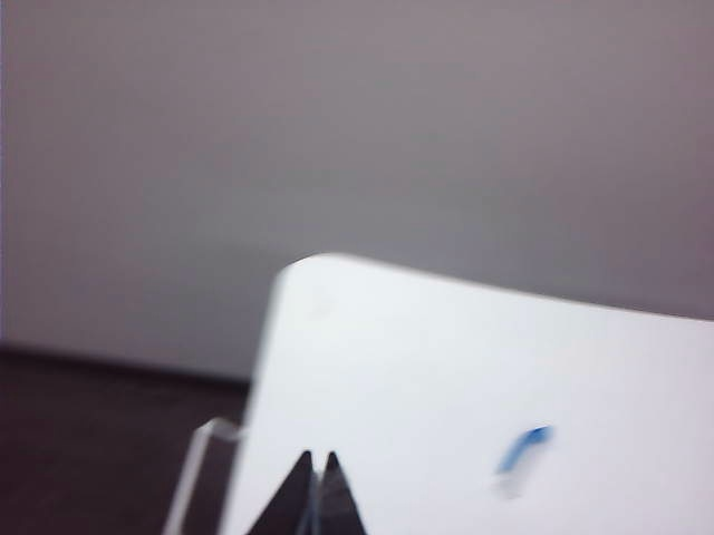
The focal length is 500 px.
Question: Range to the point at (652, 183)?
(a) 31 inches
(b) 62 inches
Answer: a

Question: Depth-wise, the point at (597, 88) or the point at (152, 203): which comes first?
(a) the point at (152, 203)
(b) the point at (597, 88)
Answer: b

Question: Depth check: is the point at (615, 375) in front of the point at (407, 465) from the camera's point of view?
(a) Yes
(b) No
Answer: b

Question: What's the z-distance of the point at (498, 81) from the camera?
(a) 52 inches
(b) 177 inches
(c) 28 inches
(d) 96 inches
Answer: c

